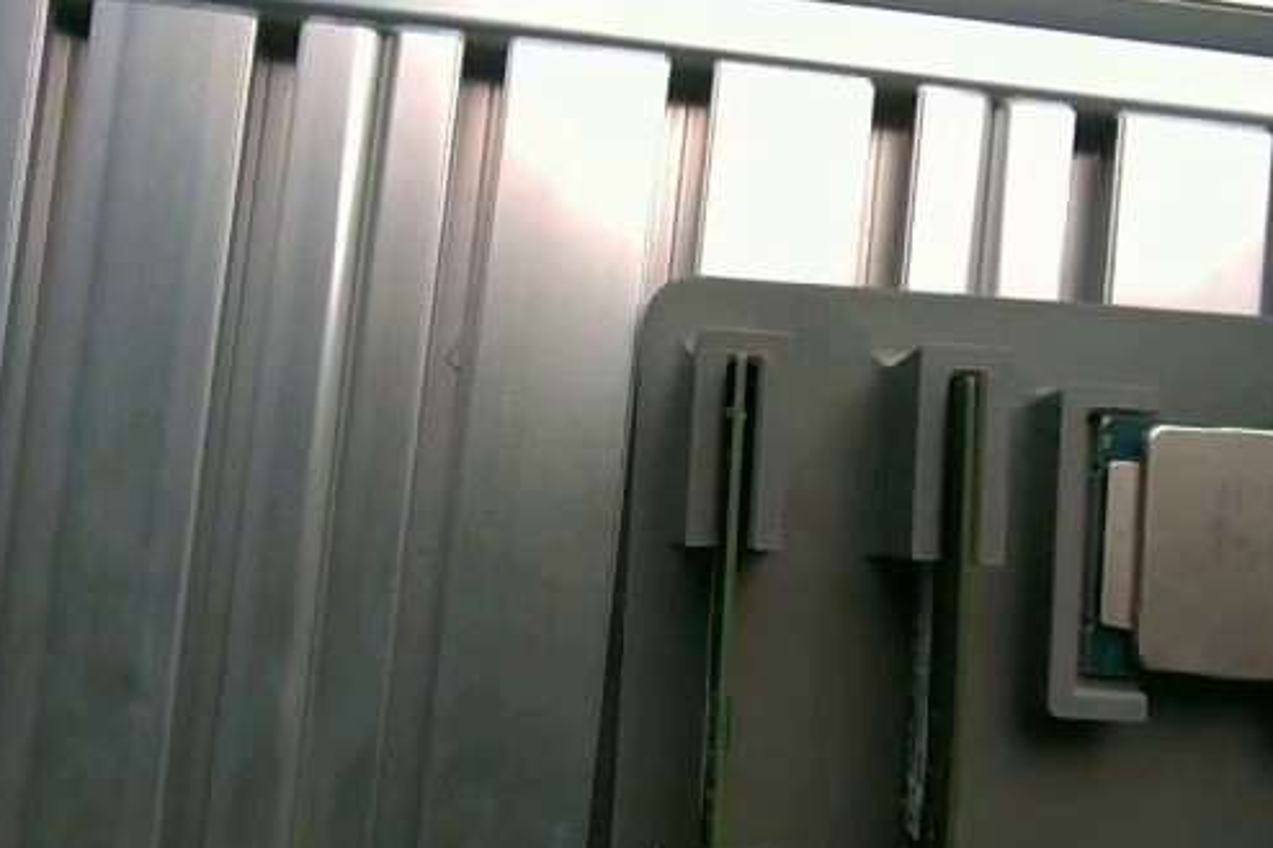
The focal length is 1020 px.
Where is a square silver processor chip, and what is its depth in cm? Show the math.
Position in the image: (1251, 509)
Opposite edges: (1242, 679), (1252, 432)
Size in the image = √((1252 - 1242)² + (679 - 432)²) = 247 px
Actual size ≈ 4.3 cm
Distance = focal length · actual size / size in the image = 1020 · 4.3 / 247 = 17.8 cm
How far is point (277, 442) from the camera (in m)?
0.19
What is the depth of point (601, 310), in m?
0.19
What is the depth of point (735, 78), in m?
0.20
